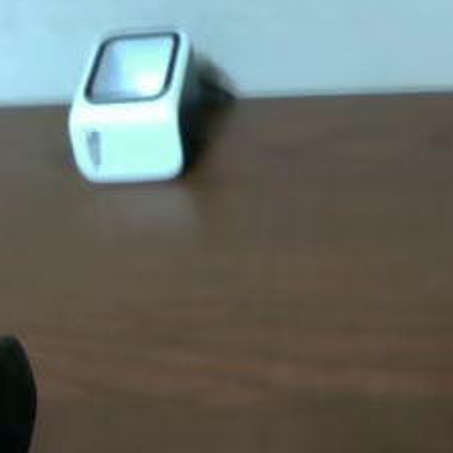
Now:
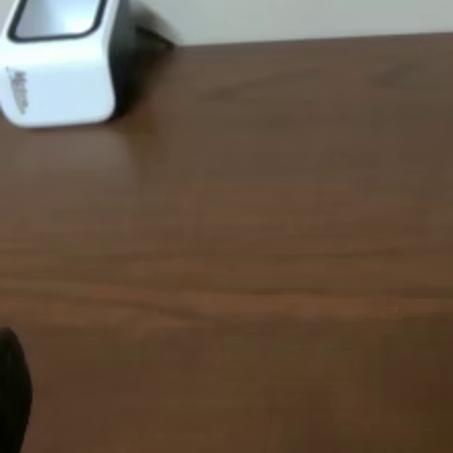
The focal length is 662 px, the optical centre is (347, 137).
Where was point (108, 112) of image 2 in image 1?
[176, 171]
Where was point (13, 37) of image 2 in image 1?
[89, 96]
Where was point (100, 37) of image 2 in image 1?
[170, 99]
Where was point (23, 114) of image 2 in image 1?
[97, 171]
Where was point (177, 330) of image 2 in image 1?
[252, 402]
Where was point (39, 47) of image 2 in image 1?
[114, 108]
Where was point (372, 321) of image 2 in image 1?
[436, 402]
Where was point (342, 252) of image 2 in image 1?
[404, 326]
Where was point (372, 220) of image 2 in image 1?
[432, 293]
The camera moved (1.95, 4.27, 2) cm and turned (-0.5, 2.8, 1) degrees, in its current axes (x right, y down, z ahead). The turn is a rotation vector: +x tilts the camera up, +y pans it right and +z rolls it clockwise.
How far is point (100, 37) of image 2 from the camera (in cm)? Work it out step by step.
In image 1: (170, 99)
Lens distortion: small
Corrected for the turn = (170, 99) rotated by (0.5, -2.8, -1) degrees = (134, 96)
Parallax in y = 96 - 37 = 59 px
Pixels from centre = 96 - 137 = -41 px
Depth = (focal length · move down - pixels from centre · move ahead) / parallax = (662 · 4.27 - (-41) · 2) / 59 = (2826.74 - (-82)) / 59 = 2908.74 / 59 = 49.3 cm
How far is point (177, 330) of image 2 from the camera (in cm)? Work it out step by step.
In image 1: (252, 402)
Lens distortion: small
Corrected for the turn = (252, 402) rotated by (0.5, -2.8, -1) degrees = (224, 399)
Parallax in y = 399 - 330 = 69 px
Pixels from centre = 399 - 137 = 262 px
Depth = (focal length · move down - pixels from centre · move ahead) / parallax = (662 · 4.27 - 262 · 2) / 69 = (2826.74 - 524) / 69 = 2302.74 / 69 = 33.4 cm
